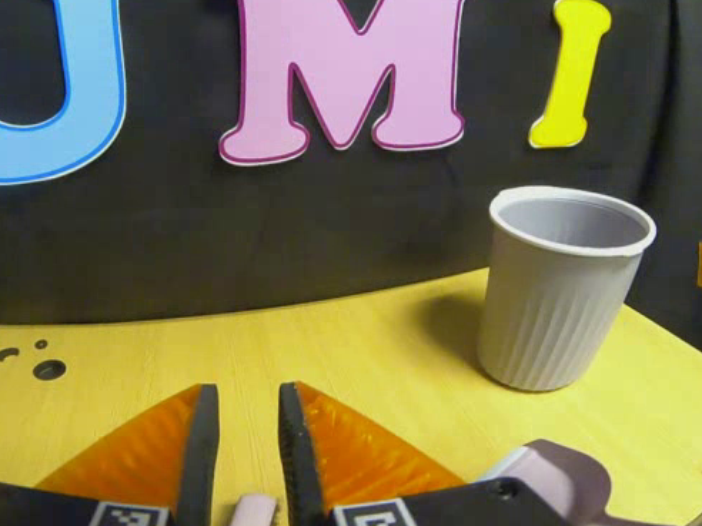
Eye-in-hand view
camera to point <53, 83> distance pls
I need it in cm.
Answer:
Roughly 36.8 centimeters.
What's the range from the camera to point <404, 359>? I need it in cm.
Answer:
The depth is 65.9 centimeters.
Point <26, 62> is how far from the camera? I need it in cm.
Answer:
Maybe 34.0 centimeters.
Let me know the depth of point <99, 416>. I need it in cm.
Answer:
The depth is 48.6 centimeters.
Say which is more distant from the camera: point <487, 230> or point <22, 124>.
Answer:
My answer is point <487, 230>.
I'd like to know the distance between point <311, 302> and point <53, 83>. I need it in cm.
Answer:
approx 55.5 centimeters
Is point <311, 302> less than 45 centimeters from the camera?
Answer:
No
